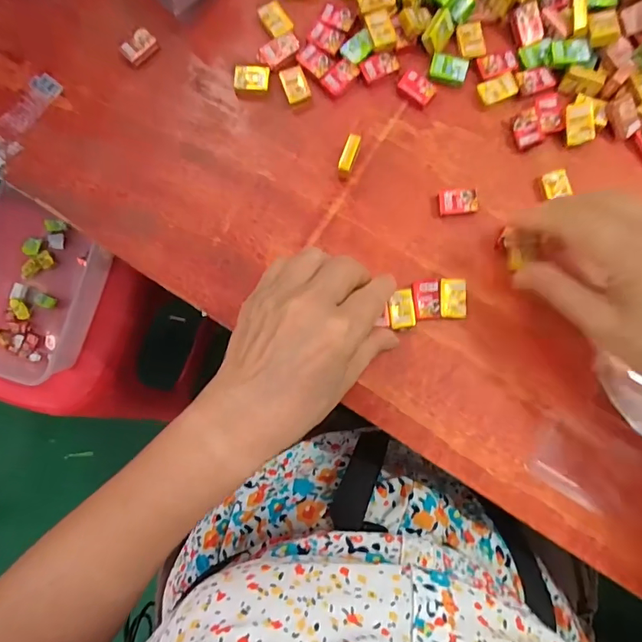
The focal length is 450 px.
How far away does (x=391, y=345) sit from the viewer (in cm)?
28.9

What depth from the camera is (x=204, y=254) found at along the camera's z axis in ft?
1.032

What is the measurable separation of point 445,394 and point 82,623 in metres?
0.240

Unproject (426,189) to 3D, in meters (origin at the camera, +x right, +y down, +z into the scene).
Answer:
(0.074, -0.093, 0.314)

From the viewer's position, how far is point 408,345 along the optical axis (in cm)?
30.2

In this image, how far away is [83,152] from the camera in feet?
1.075

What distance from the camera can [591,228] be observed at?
22.0cm

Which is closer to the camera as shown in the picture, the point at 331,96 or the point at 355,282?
the point at 355,282

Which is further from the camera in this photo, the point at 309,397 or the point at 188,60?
the point at 188,60

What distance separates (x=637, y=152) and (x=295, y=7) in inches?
10.34

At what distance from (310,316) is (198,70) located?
0.225 m

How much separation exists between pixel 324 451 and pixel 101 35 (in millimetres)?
372

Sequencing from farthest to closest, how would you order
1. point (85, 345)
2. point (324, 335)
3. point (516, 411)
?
point (85, 345) > point (516, 411) > point (324, 335)

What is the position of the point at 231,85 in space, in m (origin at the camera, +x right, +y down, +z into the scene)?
(-0.065, -0.172, 0.326)

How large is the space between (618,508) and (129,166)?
1.328 feet

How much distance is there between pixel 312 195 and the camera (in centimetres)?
31.5

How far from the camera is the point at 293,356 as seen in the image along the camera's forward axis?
0.225m

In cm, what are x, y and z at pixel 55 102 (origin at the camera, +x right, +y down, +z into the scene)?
(-19.6, -16.2, 32.9)

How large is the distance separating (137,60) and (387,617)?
0.389 m

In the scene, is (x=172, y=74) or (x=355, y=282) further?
(x=172, y=74)

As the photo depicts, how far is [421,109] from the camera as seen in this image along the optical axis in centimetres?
31.8

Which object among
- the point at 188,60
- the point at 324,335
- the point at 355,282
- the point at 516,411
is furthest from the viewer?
the point at 188,60

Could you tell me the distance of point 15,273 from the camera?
61.7 centimetres
